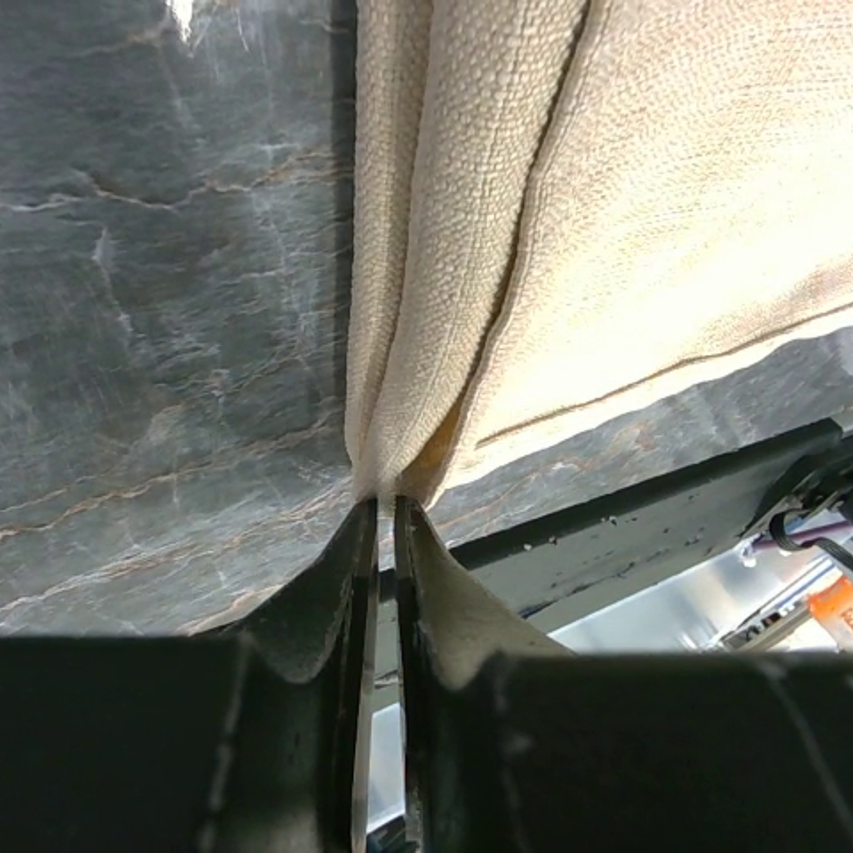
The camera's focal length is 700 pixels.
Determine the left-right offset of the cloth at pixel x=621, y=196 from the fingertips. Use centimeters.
Maybe 3.8cm right.
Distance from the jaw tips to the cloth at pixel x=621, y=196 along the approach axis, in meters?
0.017m more.
